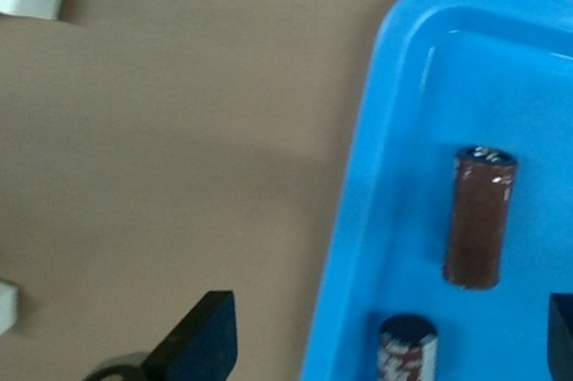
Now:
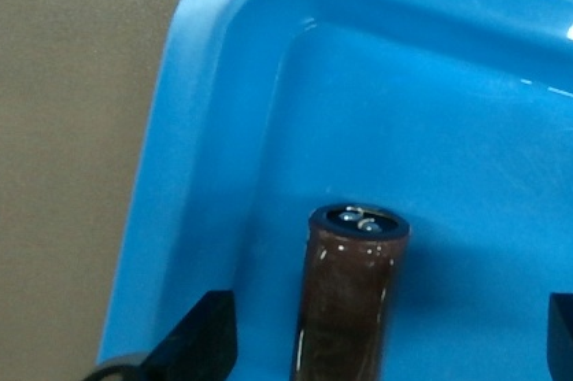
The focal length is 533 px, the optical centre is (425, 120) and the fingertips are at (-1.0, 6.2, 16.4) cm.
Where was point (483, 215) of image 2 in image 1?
[563, 152]
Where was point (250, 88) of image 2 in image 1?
[416, 74]
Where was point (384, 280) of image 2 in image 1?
[505, 190]
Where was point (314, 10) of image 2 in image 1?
[457, 24]
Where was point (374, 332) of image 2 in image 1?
[499, 223]
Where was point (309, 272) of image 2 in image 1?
[457, 186]
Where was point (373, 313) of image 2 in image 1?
[499, 210]
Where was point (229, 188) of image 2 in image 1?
[404, 137]
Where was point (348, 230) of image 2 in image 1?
[482, 160]
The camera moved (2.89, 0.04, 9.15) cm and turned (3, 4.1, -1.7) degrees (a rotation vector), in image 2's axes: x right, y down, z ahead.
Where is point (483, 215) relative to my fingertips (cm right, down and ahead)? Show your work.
Match in image 1: (563, 152)
Lens distortion: small
Without the rotation = (563, 152) rotated by (-3, -4.1, 1.7) degrees = (522, 183)
Shift in x = 522 - 483 = 39 px
Pixels from centre = 522 - 425 = 97 px
Depth = (focal length × move right - pixels from centre × move ahead) / shift = (533 × 2.89 - 97 × 9.15) / 39 = (1540.37 - 887.55) / 39 = 652.82 / 39 = 16.7 cm
Right of the camera = (x - centre x) × depth / focal length = (483 - 425) × 16.7 / 533 = 1.8 cm
Down from the camera = (y - centre y) × depth / focal length = (215 - 120) × 16.7 / 533 = 3.0 cm
From the fingertips = (right, down, depth) - fingertips = (1.8, 3.0, 16.7) - (-1.0, 6.2, 16.4) = (2.8, -3.2, 0.3) cm
Between the fingers? no
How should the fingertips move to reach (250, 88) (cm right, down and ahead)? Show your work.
Match in image 1: (416, 74)
Lens distortion: small
Without the rotation = (416, 74) rotated by (-3, -4.1, 1.7) degrees = (379, 101)
Shift in x = 379 - 250 = 129 px
Pixels from centre = 379 - 425 = -46 px
Depth = (focal length × move right - pixels from centre × move ahead) / shift = (533 × 2.89 - (-46) × 9.15) / 129 = (1540.37 - (-420.9)) / 129 = 1961.27 / 129 = 15.2 cm
Right of the camera = (x - centre x) × depth / focal length = (250 - 425) × 15.2 / 533 = -5.0 cm
Down from the camera = (y - centre y) × depth / focal length = (88 - 120) × 15.2 / 533 = -0.9 cm
From the fingertips = (right, down, depth) - fingertips = (-5.0, -0.9, 15.2) - (-1.0, 6.2, 16.4) = (-4.0, -7.1, -1.2) cm
Between the fingers? no
